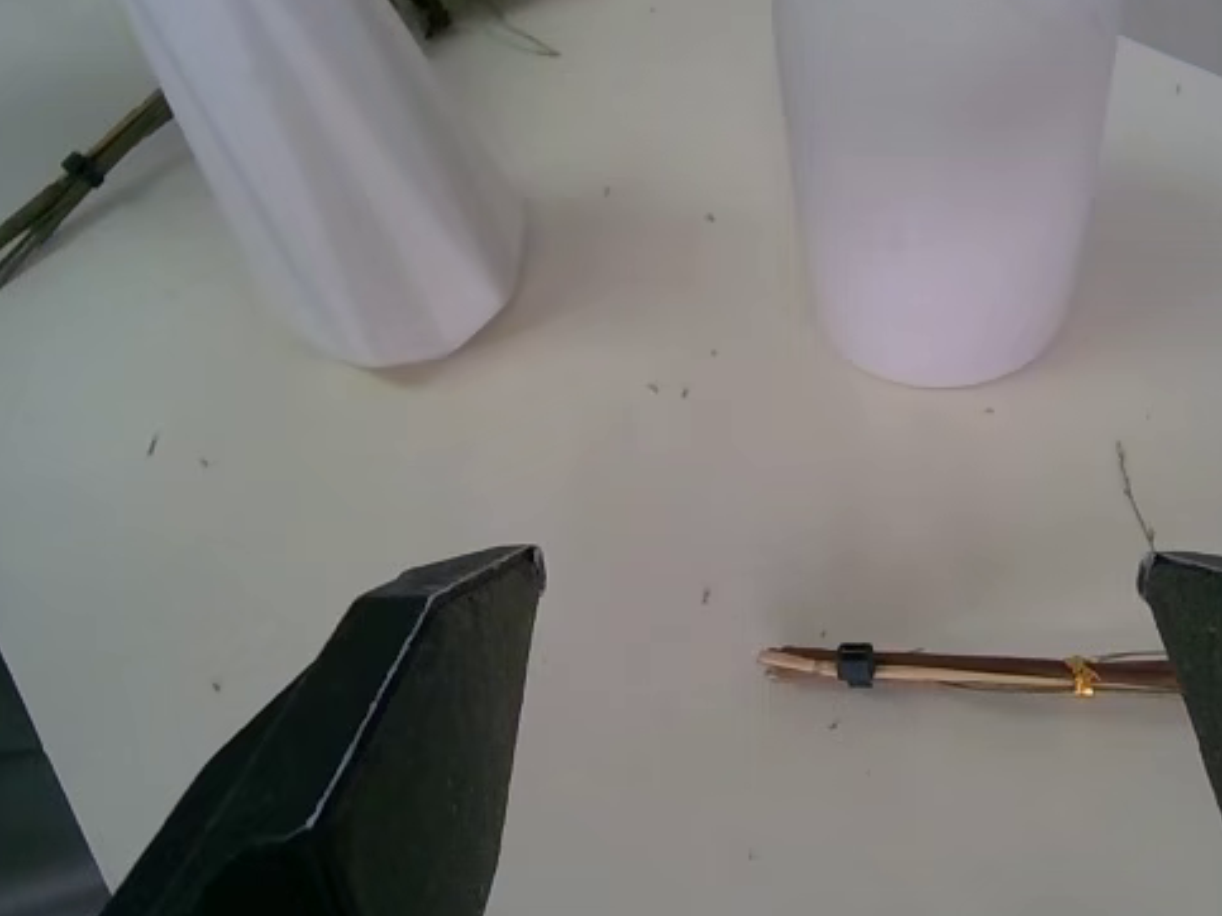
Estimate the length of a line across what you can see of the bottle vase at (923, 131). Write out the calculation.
Real size ≈ 7.5 cm
Edge pixels: (788, 131), (1101, 131)
Size in the image = 1101 - 788 = 313 px
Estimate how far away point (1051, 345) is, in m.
0.29
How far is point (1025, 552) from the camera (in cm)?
24.8
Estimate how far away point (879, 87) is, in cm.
20.4
